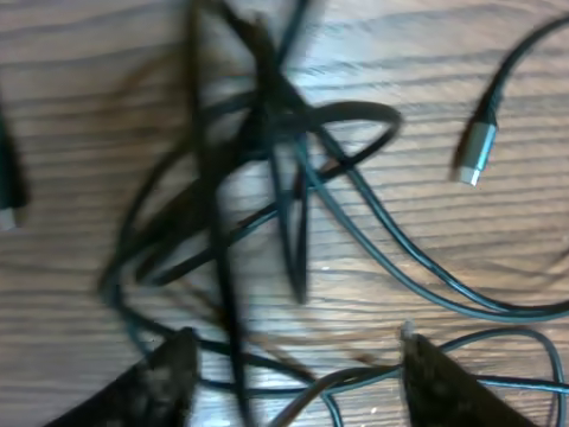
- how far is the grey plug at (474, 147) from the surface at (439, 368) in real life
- They're about 13.3 centimetres apart.
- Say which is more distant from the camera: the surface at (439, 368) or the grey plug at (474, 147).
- The grey plug at (474, 147) sits farther back.
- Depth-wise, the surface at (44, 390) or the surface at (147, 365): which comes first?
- The surface at (147, 365) is nearer the lens.
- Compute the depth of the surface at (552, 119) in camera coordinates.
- Its depth is about 18.2 centimetres.
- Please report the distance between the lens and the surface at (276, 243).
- 17.2 centimetres.
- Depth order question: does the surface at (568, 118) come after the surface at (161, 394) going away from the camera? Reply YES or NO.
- YES
